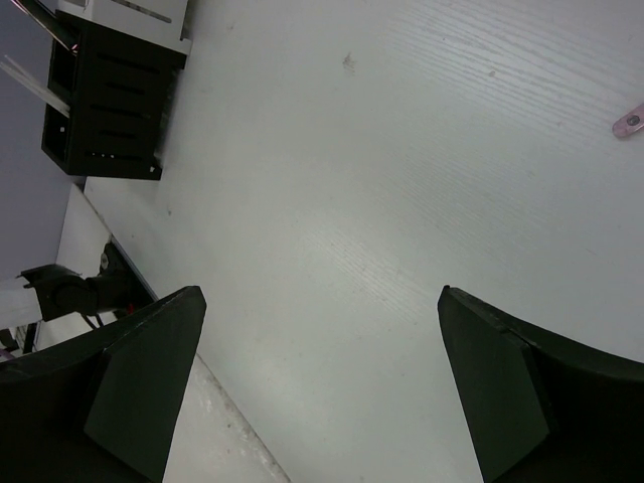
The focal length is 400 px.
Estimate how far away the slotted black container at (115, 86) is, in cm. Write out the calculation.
Physical span: about 18.6 cm
Opposite edges: (90, 176), (121, 33)
Span in pixels = sqrt((121 - 90)^2 + (176 - 33)^2) = 146 px
Depth = focal length * physical span / span in pixels = 400 * 18.6 / 146 = 51.0 cm
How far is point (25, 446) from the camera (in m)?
0.063
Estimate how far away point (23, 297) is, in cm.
53.6
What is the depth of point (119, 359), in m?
0.089
